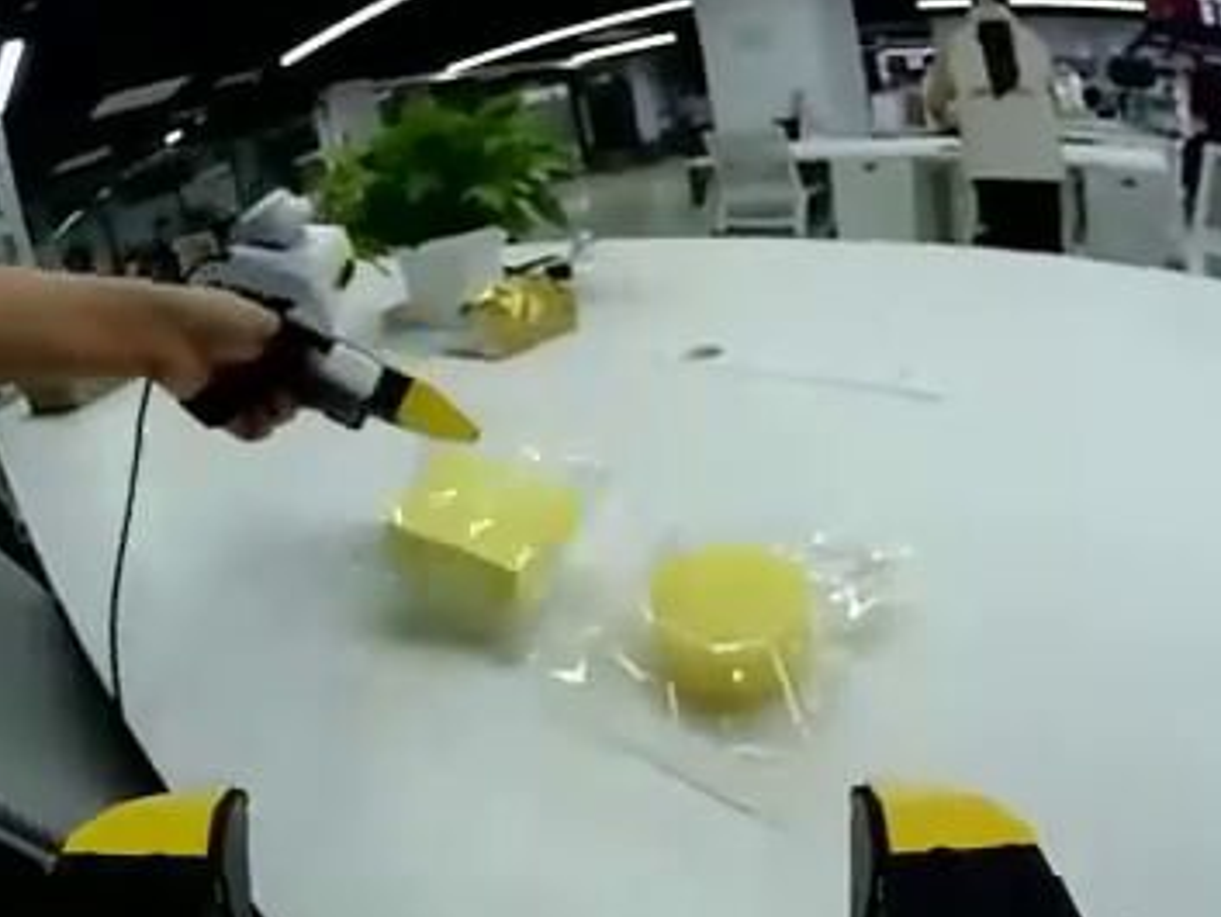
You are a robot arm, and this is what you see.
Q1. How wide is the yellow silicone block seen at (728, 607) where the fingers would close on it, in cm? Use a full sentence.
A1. For the yellow silicone block seen at (728, 607), the width is 6.9 cm.

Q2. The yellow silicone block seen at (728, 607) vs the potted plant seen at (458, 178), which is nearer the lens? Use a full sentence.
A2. Between the yellow silicone block seen at (728, 607) and the potted plant seen at (458, 178), the one closer to the camera is the yellow silicone block.

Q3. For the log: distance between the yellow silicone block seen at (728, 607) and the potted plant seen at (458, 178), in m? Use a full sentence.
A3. The real-world distance between the yellow silicone block seen at (728, 607) and the potted plant seen at (458, 178) is approximately 0.768 m.

